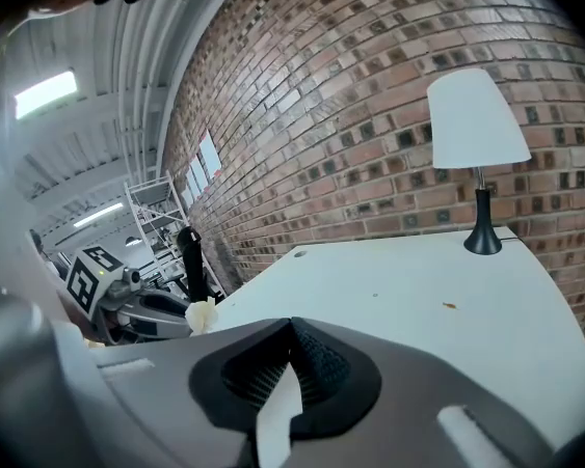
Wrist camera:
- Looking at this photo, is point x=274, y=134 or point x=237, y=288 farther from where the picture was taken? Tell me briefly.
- Between point x=274, y=134 and point x=237, y=288, the more distant from the lens is point x=237, y=288.
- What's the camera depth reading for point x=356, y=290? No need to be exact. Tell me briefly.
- The estimated depth of point x=356, y=290 from the camera is 0.32m.
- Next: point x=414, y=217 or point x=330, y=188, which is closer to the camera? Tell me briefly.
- Of the two, point x=414, y=217 and point x=330, y=188, the one nearest the camera is point x=414, y=217.
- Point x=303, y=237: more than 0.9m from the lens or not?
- No
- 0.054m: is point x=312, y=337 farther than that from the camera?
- Yes
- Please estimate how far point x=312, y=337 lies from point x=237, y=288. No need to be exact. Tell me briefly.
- Between point x=312, y=337 and point x=237, y=288, the distance is 1.84m.
